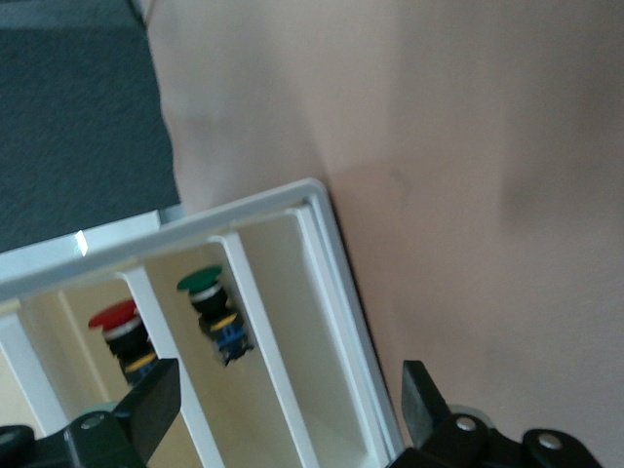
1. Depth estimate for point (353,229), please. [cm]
30.3 centimeters
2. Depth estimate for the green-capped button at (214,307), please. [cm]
31.1 centimeters
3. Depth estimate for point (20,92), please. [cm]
52.7 centimeters
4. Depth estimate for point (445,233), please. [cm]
23.0 centimeters
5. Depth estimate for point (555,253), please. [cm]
18.0 centimeters
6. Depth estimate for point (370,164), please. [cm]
26.4 centimeters
